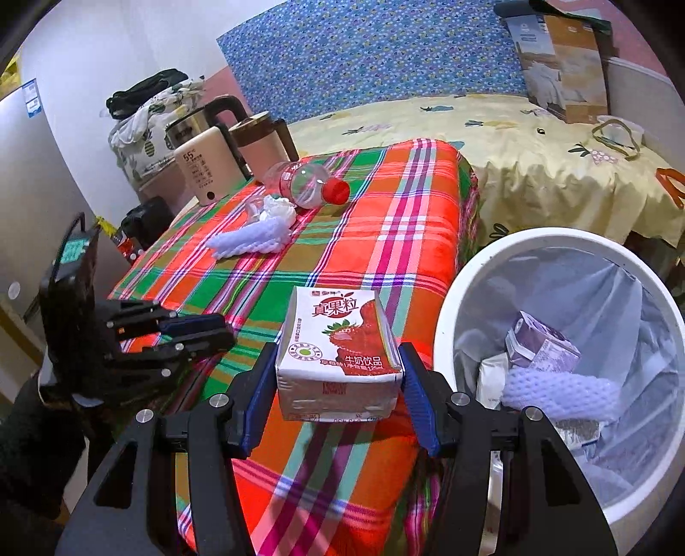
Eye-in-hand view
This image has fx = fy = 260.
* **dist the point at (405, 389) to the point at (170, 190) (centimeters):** 146.4
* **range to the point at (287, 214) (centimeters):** 29.5
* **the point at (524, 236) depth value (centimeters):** 18.5
